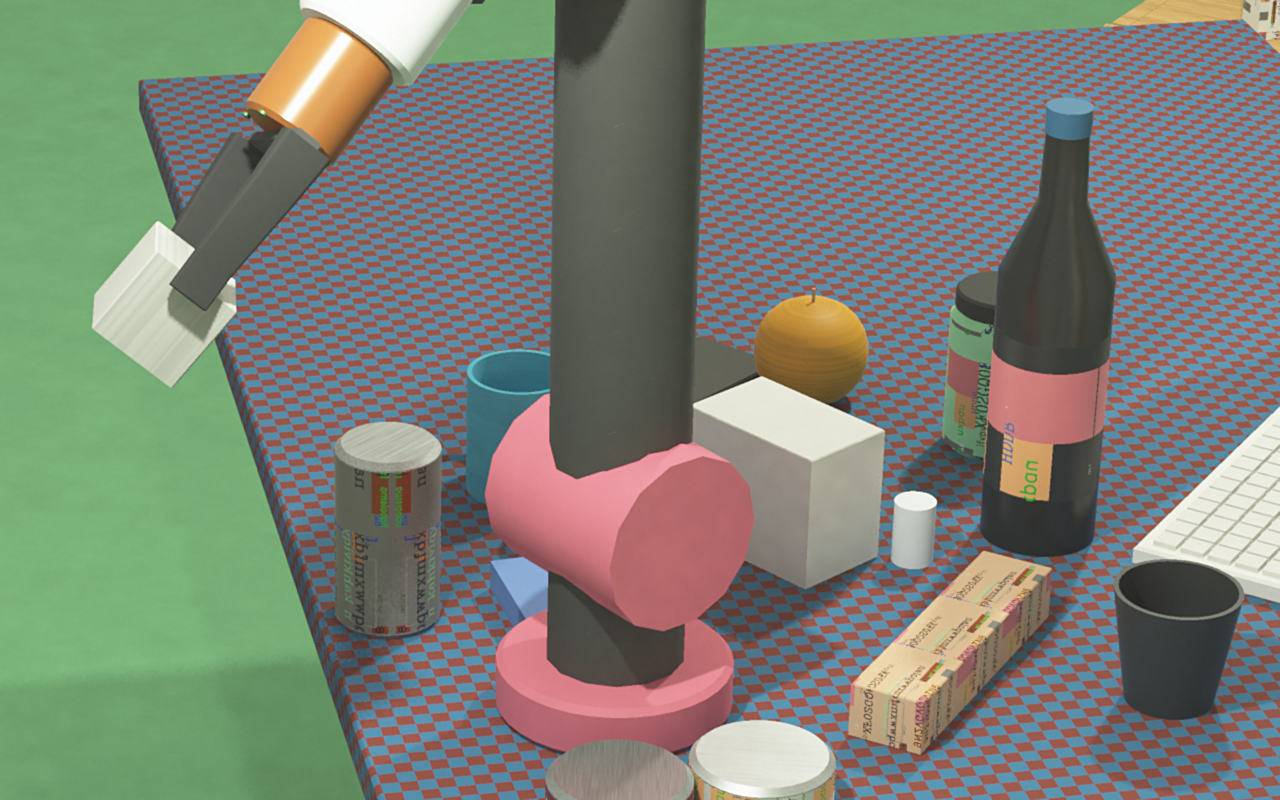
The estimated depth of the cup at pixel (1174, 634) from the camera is 2.39 m.
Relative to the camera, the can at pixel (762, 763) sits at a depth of 2.30 m.
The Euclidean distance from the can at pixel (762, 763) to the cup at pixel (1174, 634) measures 0.28 m.
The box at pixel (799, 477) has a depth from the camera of 2.54 m.
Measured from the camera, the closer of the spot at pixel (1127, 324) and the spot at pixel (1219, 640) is the spot at pixel (1219, 640).
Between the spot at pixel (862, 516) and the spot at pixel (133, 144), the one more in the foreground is the spot at pixel (862, 516).
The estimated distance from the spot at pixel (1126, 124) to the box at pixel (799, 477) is 0.89 m.
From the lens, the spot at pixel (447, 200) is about 3.14 m away.
